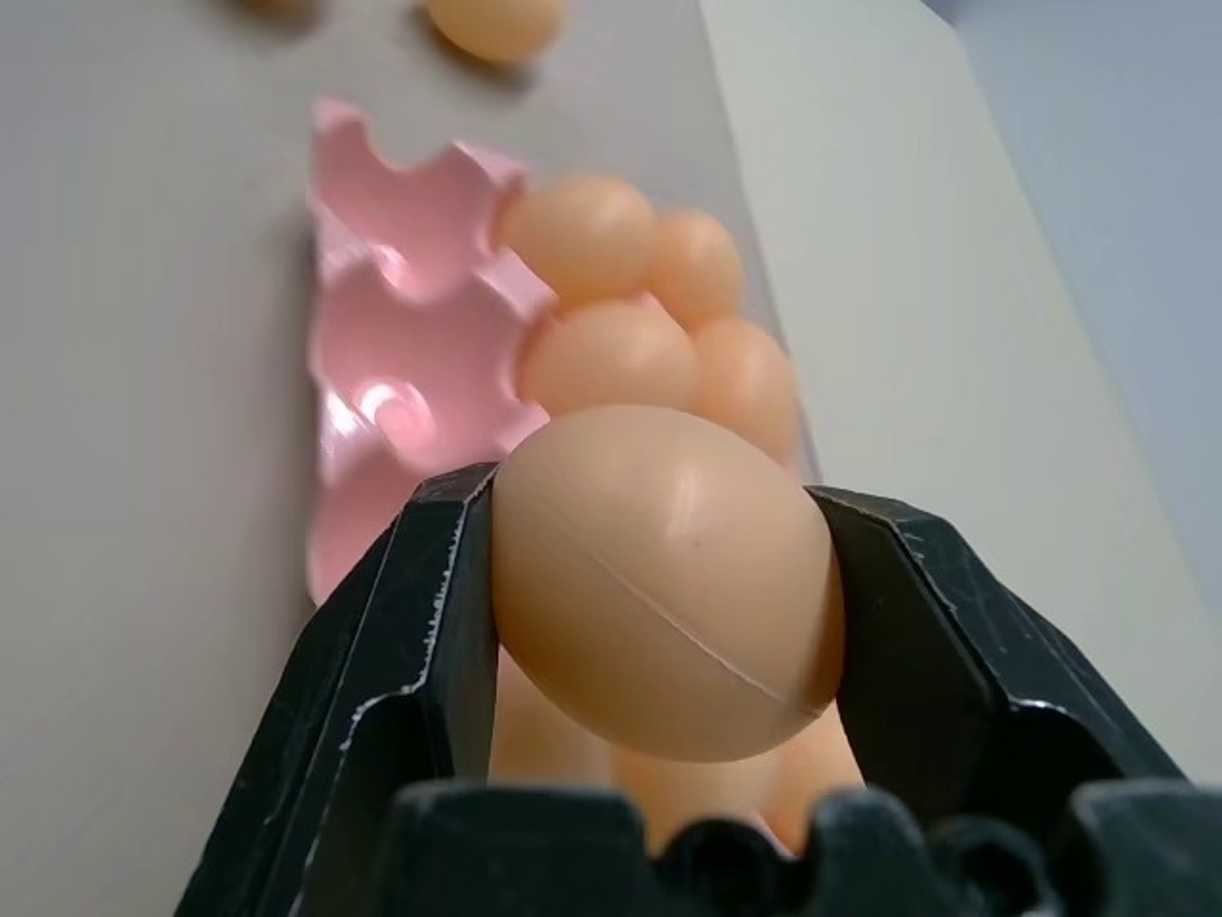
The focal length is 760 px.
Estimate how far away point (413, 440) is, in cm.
17.2
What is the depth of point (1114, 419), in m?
0.54
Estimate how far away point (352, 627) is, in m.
0.07
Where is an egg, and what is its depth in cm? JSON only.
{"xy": [669, 602], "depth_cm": 7.8}
